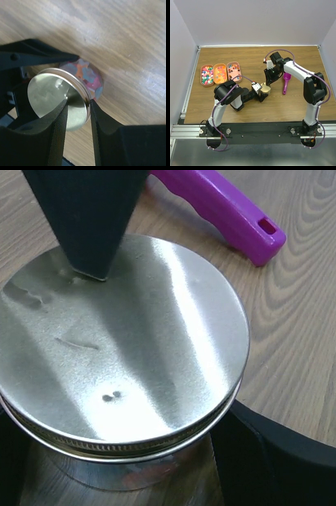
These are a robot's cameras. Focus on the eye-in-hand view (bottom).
the lid at (116, 349) distance from fingertips (m)	0.060
